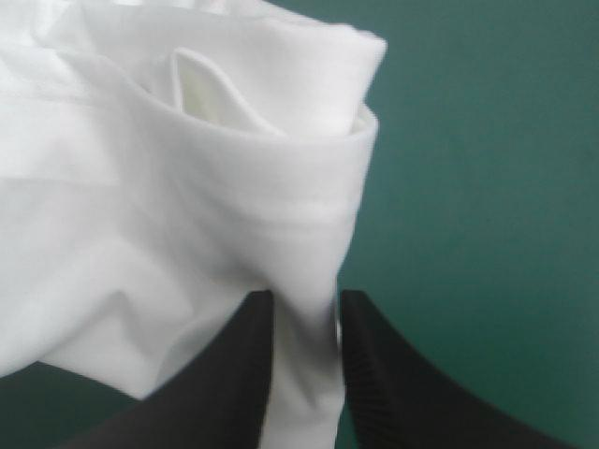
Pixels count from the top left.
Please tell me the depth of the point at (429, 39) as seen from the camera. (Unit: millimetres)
~249 millimetres
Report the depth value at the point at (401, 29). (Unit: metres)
~0.247 metres
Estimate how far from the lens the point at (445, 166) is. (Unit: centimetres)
~25.6 centimetres
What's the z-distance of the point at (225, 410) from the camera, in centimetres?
~6.9 centimetres
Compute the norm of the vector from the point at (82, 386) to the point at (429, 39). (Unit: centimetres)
~25.5 centimetres
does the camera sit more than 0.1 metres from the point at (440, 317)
yes
